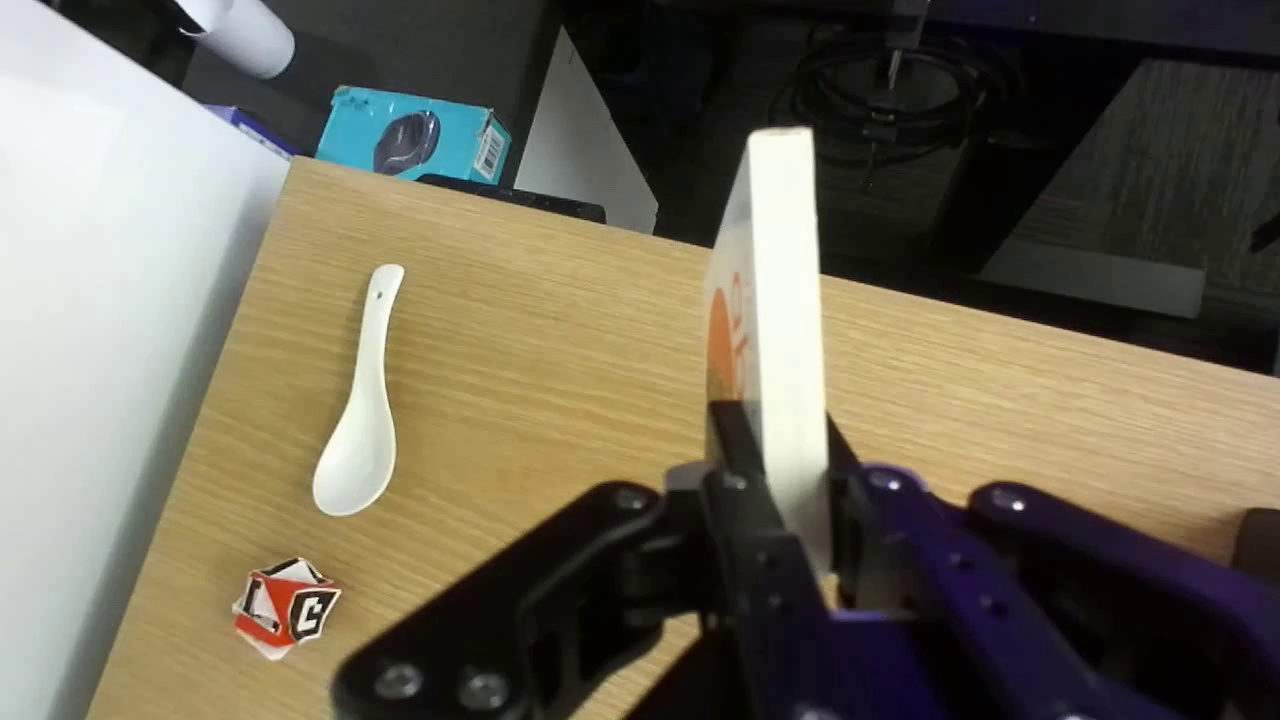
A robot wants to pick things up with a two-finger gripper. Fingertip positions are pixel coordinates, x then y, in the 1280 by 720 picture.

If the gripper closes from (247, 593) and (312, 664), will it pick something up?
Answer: Yes

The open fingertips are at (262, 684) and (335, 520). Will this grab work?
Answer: Yes

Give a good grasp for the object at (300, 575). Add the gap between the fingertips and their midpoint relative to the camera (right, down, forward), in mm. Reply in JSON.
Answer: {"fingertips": [[294, 539], [307, 672]], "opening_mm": 66, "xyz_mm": [-174, 124, 376]}

